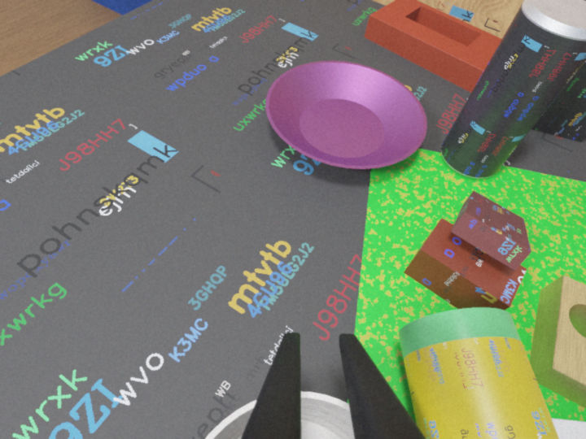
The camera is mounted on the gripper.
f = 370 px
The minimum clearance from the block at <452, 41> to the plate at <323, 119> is 0.083 metres.
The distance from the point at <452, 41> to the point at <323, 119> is 0.189 metres.
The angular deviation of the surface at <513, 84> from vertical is 0 deg.
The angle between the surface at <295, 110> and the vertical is 61 deg.
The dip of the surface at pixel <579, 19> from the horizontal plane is 0 deg.
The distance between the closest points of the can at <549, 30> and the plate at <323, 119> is 0.021 metres.
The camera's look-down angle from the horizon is 55 deg.
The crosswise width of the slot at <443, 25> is 0.039 metres.
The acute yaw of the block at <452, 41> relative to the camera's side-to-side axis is 41 deg.
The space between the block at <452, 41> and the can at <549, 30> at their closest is 0.082 metres.
